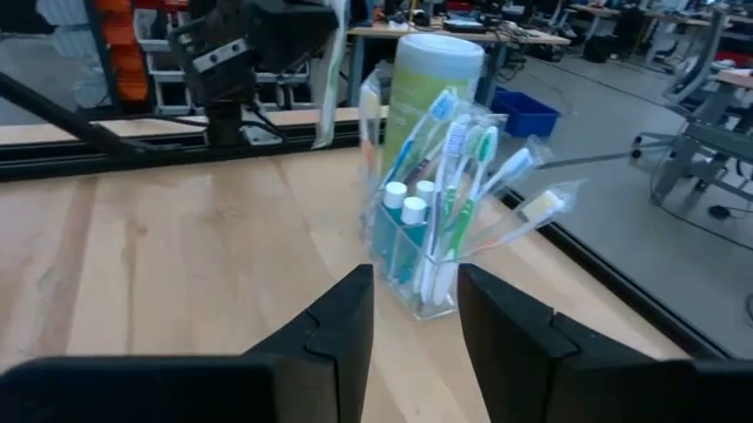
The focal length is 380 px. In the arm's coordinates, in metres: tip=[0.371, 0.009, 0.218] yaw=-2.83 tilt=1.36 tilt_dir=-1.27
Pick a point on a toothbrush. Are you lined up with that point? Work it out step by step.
Toothbrush: pixel (440, 111)
Where the gripper would land if lowered vertically: below the picture
Offset right in the picture ≈ 0.055 m
Offset up in the picture ≈ 0.312 m
Picture right, in the arm's axes = (cos(yaw), sin(yaw)) = (cos(-2.83), sin(-2.83)) = (-0.952, -0.307)
Picture up, in the arm's axes = (-sin(yaw), cos(yaw)) = (0.307, -0.952)
Move = offset right × picture right + offset up × picture up = 0.055 × (-0.952, -0.307) + 0.312 × (0.307, -0.952) = (0.043, -0.314) m
Target = tip + move = (0.371, 0.009) + (0.043, -0.314) = (0.414, -0.305) m
Length of the move = √(0.043² + (-0.314)²) = 0.317 m
Lined up (within 0.02 m)? 0.317 ≥ 0.02, so no
